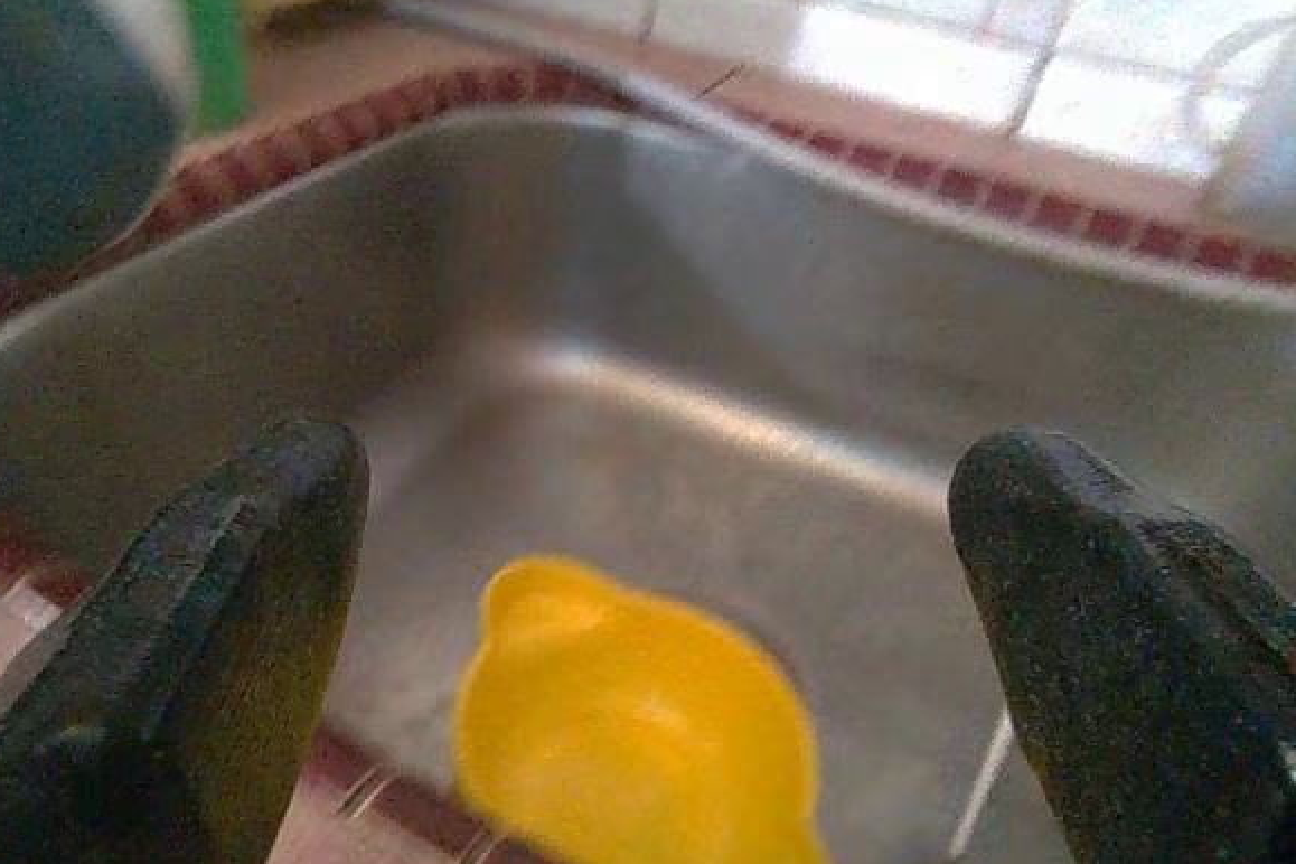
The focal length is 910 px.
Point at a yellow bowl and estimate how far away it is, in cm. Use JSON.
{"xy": [632, 735], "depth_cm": 29.9}
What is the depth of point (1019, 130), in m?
0.41
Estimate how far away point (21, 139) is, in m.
0.15
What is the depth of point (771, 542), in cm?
40.5
